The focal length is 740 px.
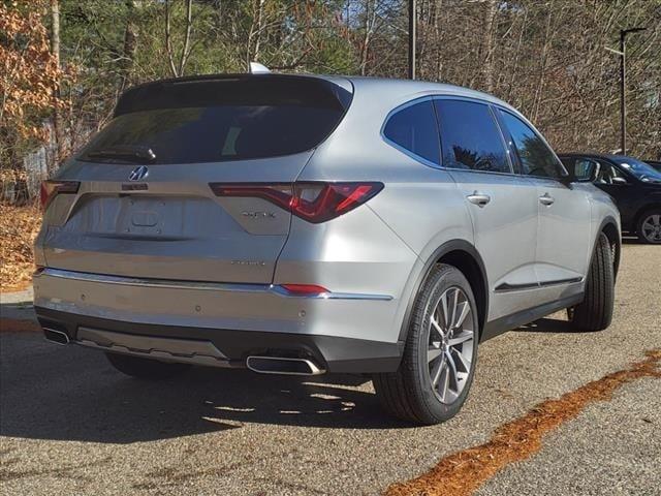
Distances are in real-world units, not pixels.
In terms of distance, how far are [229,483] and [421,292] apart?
1.24 metres

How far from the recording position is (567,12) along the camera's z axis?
73.8 feet

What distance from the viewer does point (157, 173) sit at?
341 centimetres

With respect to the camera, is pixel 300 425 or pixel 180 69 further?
pixel 180 69

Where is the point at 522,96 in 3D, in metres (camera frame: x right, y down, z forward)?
(5.64, -4.45, 21.72)

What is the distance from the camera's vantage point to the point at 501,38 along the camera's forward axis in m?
20.7

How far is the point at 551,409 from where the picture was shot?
4039 millimetres

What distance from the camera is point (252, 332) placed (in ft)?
10.4

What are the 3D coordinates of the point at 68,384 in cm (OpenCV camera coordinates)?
(-172, 90, 484)

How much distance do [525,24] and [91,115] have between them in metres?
14.2

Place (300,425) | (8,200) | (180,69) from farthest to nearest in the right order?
(180,69)
(8,200)
(300,425)

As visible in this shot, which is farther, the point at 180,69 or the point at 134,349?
the point at 180,69

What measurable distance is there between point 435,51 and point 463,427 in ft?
53.8

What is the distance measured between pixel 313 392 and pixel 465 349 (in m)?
1.01

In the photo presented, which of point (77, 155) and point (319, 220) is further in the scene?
point (77, 155)

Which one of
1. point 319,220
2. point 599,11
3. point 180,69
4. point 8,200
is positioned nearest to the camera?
point 319,220

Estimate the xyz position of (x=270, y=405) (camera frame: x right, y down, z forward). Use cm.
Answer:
(-35, 91, 425)

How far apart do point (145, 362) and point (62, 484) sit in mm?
1511

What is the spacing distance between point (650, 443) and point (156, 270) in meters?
2.48

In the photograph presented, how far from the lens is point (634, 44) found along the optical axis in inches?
1130

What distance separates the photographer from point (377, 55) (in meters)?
18.2

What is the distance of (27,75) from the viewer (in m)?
9.68

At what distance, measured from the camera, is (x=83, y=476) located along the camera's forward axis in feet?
11.0
